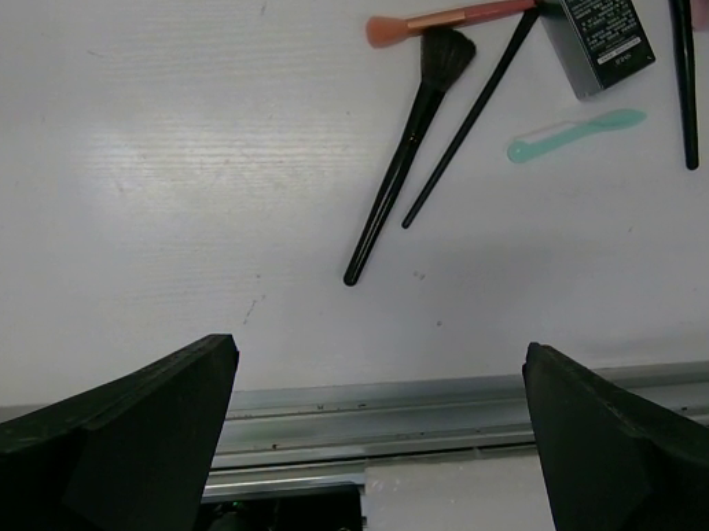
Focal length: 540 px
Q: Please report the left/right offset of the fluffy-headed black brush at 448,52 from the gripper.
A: Approximately 0.038 m right.
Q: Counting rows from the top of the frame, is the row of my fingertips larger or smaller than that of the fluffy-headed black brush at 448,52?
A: The row number is larger for the fingertips.
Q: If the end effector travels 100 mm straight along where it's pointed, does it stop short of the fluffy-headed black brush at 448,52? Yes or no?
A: Yes.
